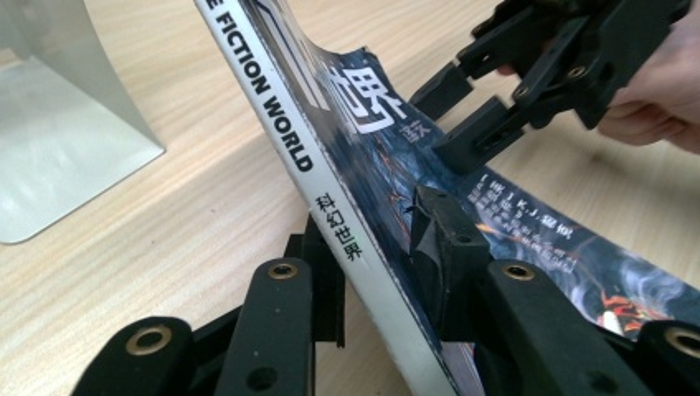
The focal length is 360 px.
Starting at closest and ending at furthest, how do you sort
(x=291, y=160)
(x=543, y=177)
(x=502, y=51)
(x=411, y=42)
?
(x=291, y=160), (x=502, y=51), (x=543, y=177), (x=411, y=42)

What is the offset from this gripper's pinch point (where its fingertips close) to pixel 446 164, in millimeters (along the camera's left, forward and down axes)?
(-41, 74, -25)

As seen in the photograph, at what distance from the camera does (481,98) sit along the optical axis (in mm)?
284

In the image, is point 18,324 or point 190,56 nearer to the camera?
point 18,324

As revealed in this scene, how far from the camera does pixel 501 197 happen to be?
0.20m

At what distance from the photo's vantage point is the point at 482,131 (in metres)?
0.17

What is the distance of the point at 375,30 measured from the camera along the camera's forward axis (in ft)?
1.08

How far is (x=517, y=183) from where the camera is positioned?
0.23 metres

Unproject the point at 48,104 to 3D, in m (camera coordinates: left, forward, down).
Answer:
(0.186, 0.219, -0.058)

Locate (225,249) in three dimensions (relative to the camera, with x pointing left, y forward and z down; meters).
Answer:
(0.061, 0.175, 0.025)

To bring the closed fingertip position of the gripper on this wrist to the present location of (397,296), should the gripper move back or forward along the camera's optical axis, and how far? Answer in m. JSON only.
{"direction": "back", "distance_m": 0.043}

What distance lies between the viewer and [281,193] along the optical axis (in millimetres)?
200

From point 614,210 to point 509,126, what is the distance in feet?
0.38

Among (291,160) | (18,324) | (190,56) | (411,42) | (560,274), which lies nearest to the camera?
(291,160)

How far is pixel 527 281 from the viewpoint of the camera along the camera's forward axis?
0.07m

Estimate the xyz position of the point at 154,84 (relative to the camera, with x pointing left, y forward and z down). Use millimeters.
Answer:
(134, 244, -78)

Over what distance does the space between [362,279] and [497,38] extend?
19.2 cm

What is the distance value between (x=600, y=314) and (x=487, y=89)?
18.7 cm

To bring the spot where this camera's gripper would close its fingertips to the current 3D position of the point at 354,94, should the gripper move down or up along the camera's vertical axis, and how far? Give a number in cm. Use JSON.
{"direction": "up", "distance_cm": 6.4}

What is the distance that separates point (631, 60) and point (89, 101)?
0.965 feet

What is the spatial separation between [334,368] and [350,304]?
2.9 cm

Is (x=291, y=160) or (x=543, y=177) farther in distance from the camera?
(x=543, y=177)

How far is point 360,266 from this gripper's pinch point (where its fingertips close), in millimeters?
45

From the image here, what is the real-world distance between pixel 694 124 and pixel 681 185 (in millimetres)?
70

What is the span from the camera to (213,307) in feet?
0.52

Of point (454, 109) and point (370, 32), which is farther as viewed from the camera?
point (370, 32)

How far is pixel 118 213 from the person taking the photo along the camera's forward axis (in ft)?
0.59
